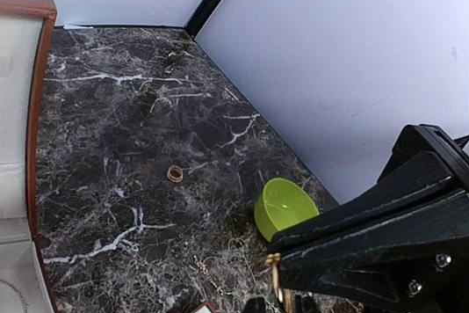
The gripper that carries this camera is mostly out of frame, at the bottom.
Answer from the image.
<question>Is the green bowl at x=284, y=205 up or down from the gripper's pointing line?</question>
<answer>Down</answer>
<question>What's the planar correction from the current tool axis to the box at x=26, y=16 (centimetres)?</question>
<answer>Left by 13.0 cm, up by 10.5 cm</answer>
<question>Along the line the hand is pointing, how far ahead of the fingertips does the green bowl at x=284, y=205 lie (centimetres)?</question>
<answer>33.2 cm</answer>
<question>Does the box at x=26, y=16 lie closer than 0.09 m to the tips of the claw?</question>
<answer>No</answer>
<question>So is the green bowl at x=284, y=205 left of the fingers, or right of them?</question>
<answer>Right</answer>
